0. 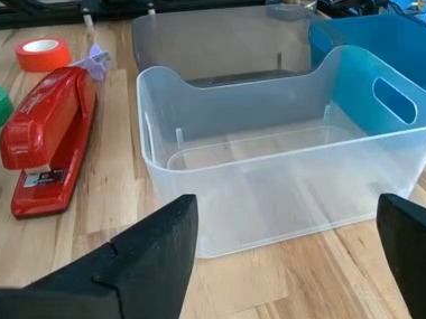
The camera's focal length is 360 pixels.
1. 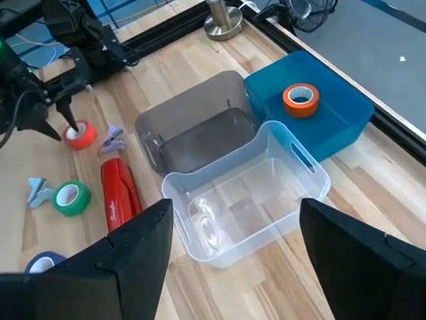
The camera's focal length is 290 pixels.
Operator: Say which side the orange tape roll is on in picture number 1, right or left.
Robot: right
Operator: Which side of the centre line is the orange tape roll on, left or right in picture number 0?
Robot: left
